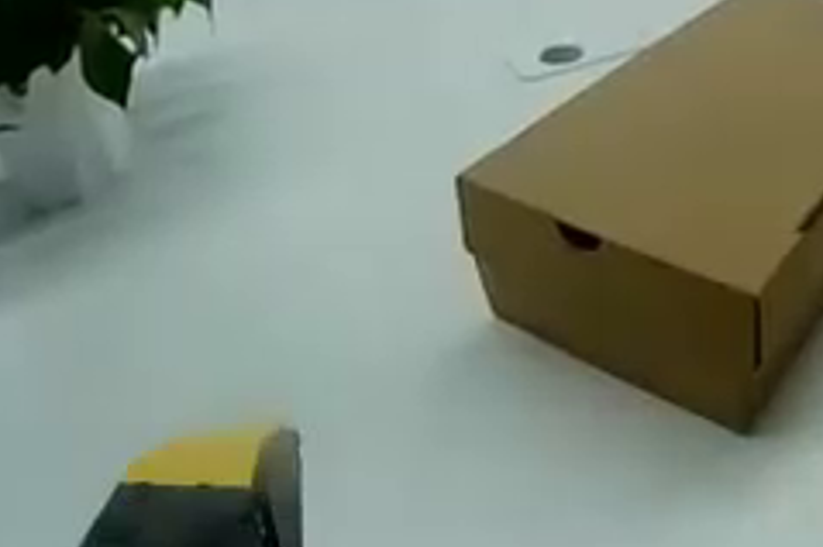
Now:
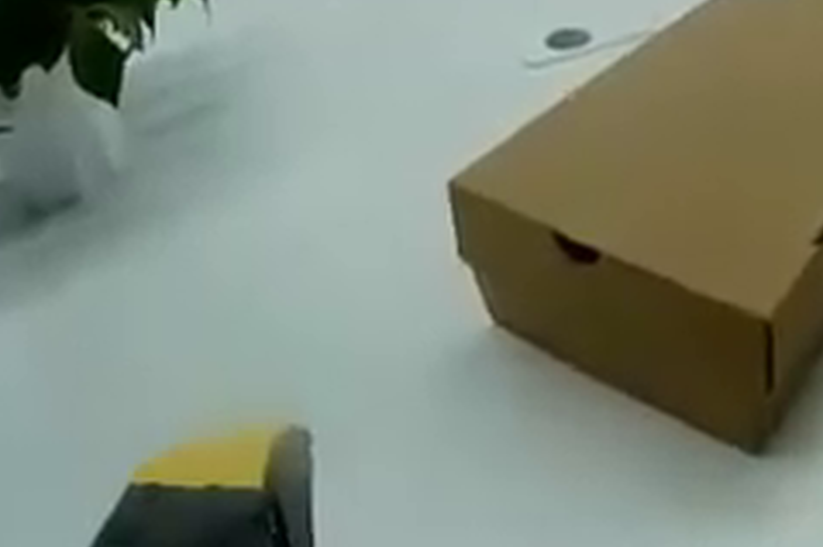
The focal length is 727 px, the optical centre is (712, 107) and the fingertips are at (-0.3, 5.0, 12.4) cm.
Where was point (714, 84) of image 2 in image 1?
[704, 90]
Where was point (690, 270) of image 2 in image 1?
[684, 253]
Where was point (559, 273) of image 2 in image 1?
[561, 260]
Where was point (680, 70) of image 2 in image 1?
[671, 80]
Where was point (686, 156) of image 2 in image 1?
[680, 154]
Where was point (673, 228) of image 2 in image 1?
[668, 217]
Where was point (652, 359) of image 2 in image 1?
[646, 343]
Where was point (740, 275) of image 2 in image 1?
[730, 258]
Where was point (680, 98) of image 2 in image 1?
[672, 102]
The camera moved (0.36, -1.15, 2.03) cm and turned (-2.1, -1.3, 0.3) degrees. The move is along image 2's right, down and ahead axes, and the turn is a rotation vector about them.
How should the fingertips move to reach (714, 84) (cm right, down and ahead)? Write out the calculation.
Same point in image 1: (704, 90)
Lens distortion: small
Without the rotation = (704, 90) rotated by (2.1, 1.3, -0.3) degrees = (720, 63)
Shift in y = 63 - 84 = -21 px
Pixels from centre = 63 - 107 = -44 px
Depth = (focal length * move down - pixels from centre * move ahead) / shift = (727 * (-1.15) - (-44) * 2.03) / (-21) = (-836.05 - (-89.32)) / (-21) = -746.73 / (-21) = 35.6 cm
Right of the camera = (x - centre x) * depth / focal length = (714 - 712) * 35.6 / 727 = 0.1 cm
Down from the camera = (y - centre y) * depth / focal length = (84 - 107) * 35.6 / 727 = -1.1 cm
Offset = (right, down, depth) - fingertips = (0.1, -1.1, 35.6) - (-0.3, 5.0, 12.4) = (0.4, -6.1, 23.2) cm
Would closing now pinch that exact spot? no
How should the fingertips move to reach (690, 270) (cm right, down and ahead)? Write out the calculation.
Same point in image 1: (684, 253)
Lens distortion: small
Without the rotation = (684, 253) rotated by (2.1, 1.3, -0.3) degrees = (701, 225)
Shift in y = 225 - 270 = -45 px
Pixels from centre = 225 - 107 = 118 px
Depth = (focal length * move down - pixels from centre * move ahead) / shift = (727 * (-1.15) - 118 * 2.03) / (-45) = (-836.05 - 239.54) / (-45) = -1075.59 / (-45) = 23.9 cm
Right of the camera = (x - centre x) * depth / focal length = (690 - 712) * 23.9 / 727 = -0.7 cm
Down from the camera = (y - centre y) * depth / focal length = (270 - 107) * 23.9 / 727 = 5.4 cm
Offset = (right, down, depth) - fingertips = (-0.7, 5.4, 23.9) - (-0.3, 5.0, 12.4) = (-0.4, 0.4, 11.5) cm
Would closing now pinch that exact spot? no
